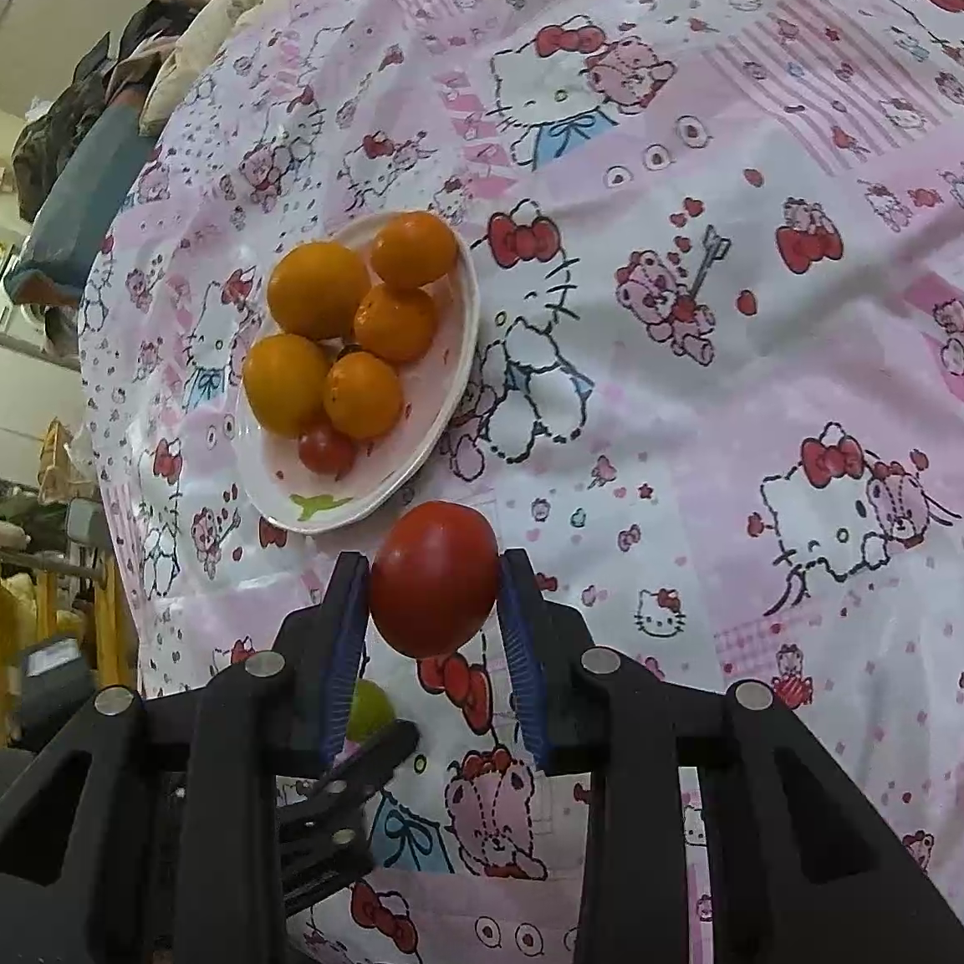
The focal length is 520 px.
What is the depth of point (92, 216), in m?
0.52
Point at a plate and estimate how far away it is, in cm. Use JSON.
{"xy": [302, 501], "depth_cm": 28.9}
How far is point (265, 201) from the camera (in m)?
0.43
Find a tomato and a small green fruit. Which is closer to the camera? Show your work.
Tomato: at (325, 451), depth ≈ 27.7 cm
Small green fruit: at (371, 708), depth ≈ 21.2 cm
Comparison: 21.2 < 27.7
Answer: small green fruit
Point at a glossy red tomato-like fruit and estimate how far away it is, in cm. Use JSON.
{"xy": [436, 565], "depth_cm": 11.4}
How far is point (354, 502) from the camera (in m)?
0.25
